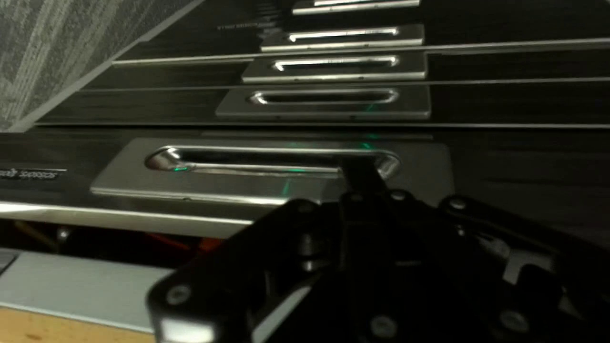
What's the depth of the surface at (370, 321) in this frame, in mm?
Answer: Somewhere near 69 millimetres.
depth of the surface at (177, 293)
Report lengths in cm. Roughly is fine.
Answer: That's 8 centimetres.
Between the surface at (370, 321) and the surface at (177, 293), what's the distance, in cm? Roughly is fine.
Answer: Roughly 5 centimetres in a straight line.
